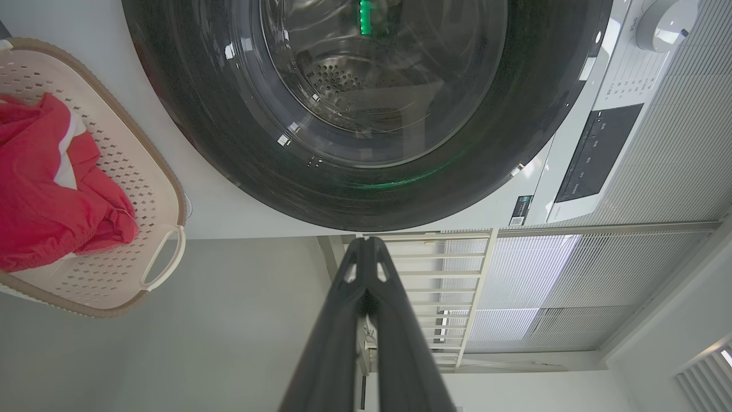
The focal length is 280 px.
Depth reading at the spot at pixel (x=241, y=165) in cm? Answer: 35.6
Can you tell how far the dial @ (x=664, y=22) is from the camera in cm? Answer: 29.1
please estimate depth for the spot at pixel (x=340, y=151)
I need it in cm. Answer: 40.4
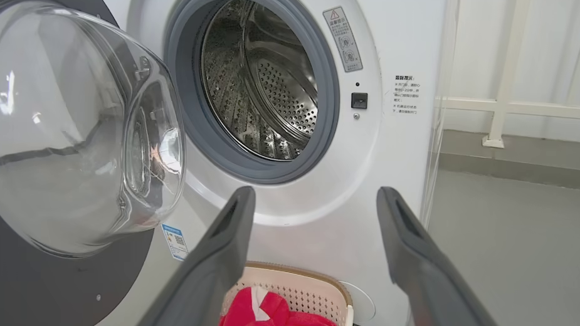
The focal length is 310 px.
Depth reading at the basket @ (x=313, y=288) in cm? Answer: 55.2
Can you tell how far the spot at pixel (x=184, y=39) is from the camera in cm? Answer: 50.7
please estimate depth for the spot at pixel (x=511, y=5)
I need it in cm. Answer: 90.0
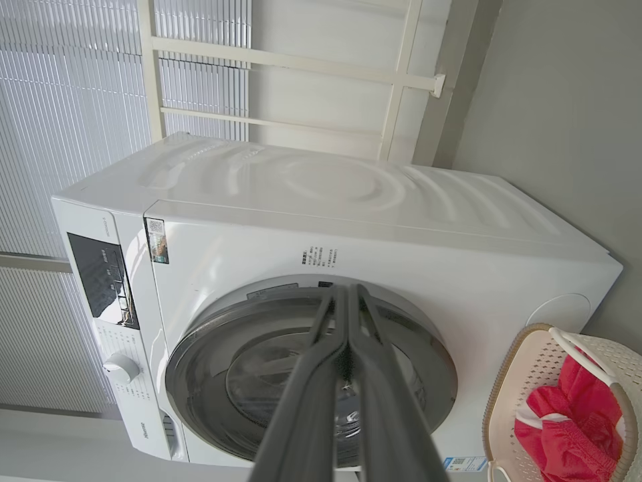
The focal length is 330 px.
Depth reading at the door @ (x=431, y=375) in cm? Answer: 47.6
Can you tell how far the spot at pixel (x=338, y=41) is from the camera in cm? Answer: 107.6
please estimate depth for the spot at pixel (x=523, y=96)
I need it in cm. Answer: 75.1
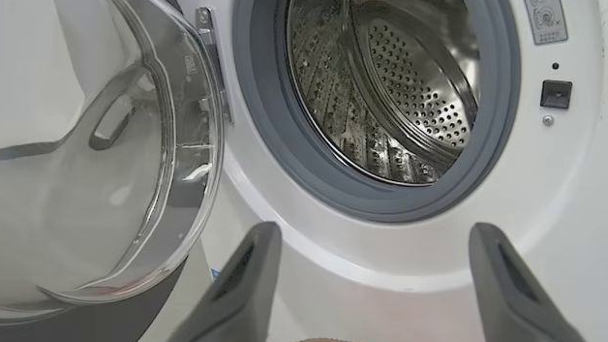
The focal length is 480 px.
Depth reading at the drum @ (x=399, y=63) in cm? Answer: 76.7
Can you tell how far the spot at pixel (x=440, y=20) is from the camera in cm? Answer: 68.9
please estimate depth for the spot at pixel (x=606, y=136)
I need it in cm. Answer: 32.0
